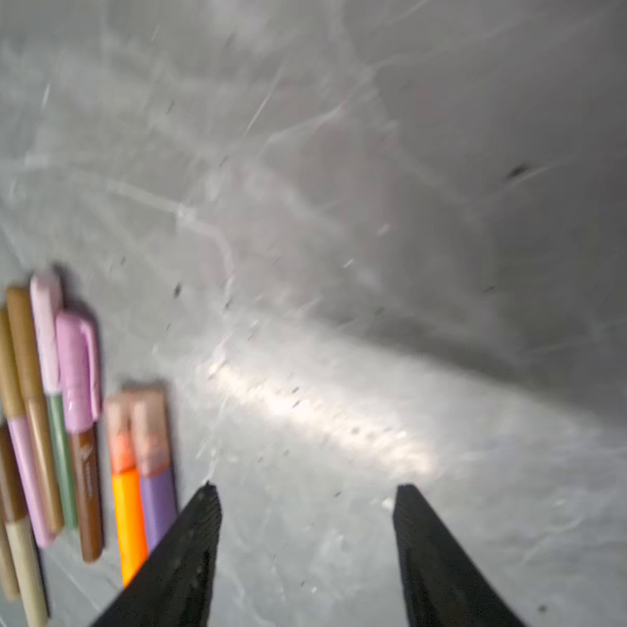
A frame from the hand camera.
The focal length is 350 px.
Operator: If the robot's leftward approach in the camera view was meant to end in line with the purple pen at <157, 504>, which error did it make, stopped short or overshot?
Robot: stopped short
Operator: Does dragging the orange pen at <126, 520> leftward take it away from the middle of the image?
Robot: yes
